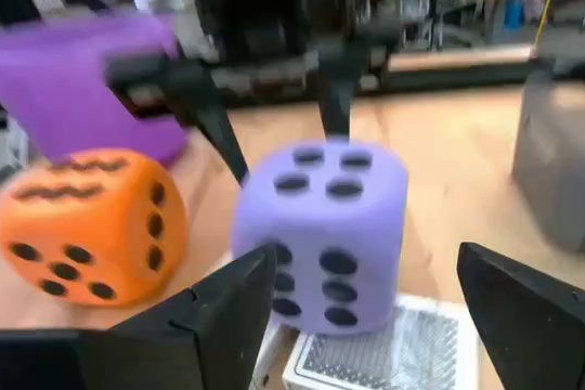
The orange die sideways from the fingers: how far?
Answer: left by 14.5cm
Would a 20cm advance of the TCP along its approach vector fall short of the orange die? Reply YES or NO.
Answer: NO
